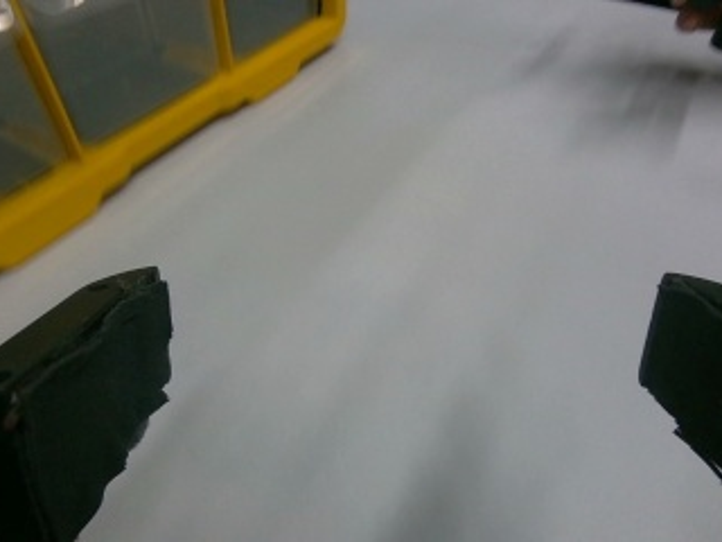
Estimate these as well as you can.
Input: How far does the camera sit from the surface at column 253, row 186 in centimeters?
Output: 28.5cm.
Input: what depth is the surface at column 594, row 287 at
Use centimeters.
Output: 24.2cm.
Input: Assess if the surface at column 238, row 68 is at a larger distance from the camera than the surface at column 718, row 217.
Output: Yep.
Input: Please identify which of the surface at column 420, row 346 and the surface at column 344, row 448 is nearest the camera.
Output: The surface at column 344, row 448.
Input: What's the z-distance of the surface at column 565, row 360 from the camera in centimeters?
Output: 21.2cm.
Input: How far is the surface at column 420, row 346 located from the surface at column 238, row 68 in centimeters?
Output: 23.5cm.
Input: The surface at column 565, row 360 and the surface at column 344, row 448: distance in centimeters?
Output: 10.3cm.
